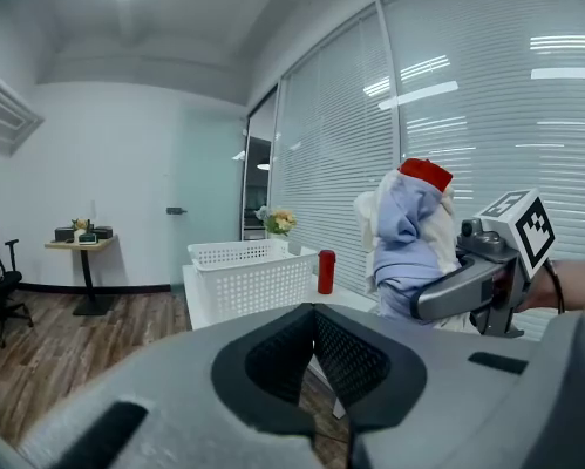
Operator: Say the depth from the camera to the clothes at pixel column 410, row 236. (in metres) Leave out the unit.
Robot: 0.141
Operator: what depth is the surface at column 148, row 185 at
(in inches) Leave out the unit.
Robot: 69.2
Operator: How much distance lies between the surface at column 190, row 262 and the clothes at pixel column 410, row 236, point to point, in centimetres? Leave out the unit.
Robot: 247.6
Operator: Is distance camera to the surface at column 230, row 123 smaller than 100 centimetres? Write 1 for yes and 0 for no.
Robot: 0
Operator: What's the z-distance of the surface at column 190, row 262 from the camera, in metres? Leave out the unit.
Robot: 2.142
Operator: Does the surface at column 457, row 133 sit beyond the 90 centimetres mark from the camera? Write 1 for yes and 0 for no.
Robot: 0
